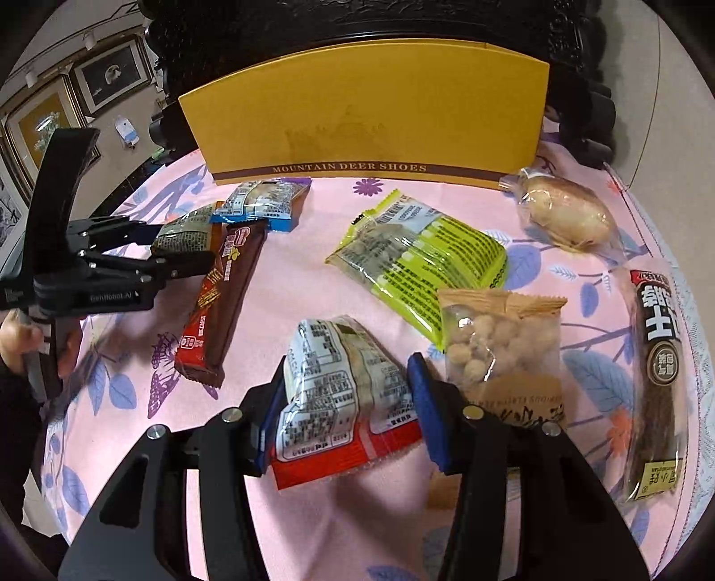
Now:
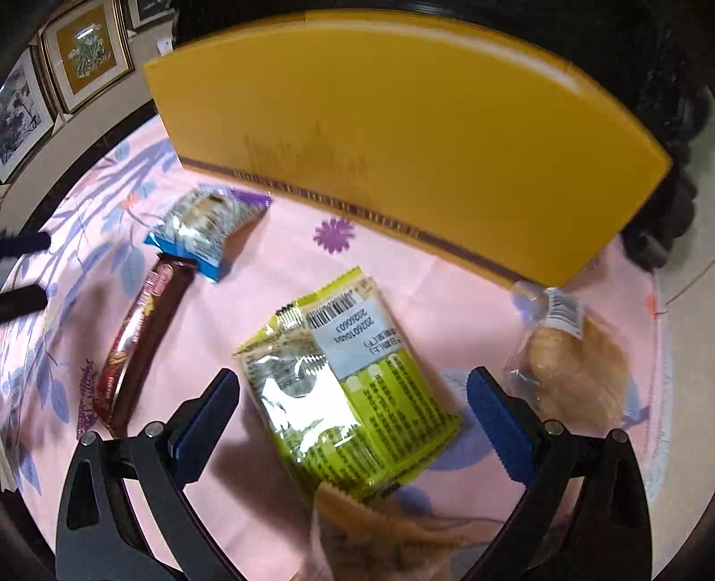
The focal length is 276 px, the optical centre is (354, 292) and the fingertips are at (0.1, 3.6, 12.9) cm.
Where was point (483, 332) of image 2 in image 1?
[494, 210]
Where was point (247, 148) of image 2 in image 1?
[288, 141]
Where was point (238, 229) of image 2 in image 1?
[295, 196]
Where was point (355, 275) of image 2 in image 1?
[396, 194]
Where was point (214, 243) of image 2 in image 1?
[283, 203]
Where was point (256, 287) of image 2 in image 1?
[323, 225]
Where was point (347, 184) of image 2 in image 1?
[372, 146]
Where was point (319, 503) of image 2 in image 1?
[444, 299]
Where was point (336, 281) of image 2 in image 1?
[385, 201]
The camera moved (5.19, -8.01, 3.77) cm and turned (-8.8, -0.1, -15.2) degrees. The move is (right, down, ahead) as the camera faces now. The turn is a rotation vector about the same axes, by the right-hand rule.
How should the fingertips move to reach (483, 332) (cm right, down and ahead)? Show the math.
Same point in image 1: (494, 210)
Lens distortion: too large to triangulate
Estimated depth ≈ 13.6 cm
Right of the camera ≈ 6.9 cm
Down from the camera ≈ 2.1 cm
From the fingertips = (right, down, depth) − fingertips = (6.9, 2.1, 13.6) − (0.1, 3.6, 12.9) = (6.8, -1.5, 0.7) cm
Between the fingers? no
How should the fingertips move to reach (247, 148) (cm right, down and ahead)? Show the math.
Same point in image 1: (288, 141)
Lens distortion: too large to triangulate
Estimated depth ≈ 15.1 cm
Right of the camera ≈ -7.0 cm
Down from the camera ≈ -9.3 cm
From the fingertips = (right, down, depth) − fingertips = (-7.0, -9.3, 15.1) − (0.1, 3.6, 12.9) = (-7.1, -12.9, 2.2) cm
Between the fingers? no
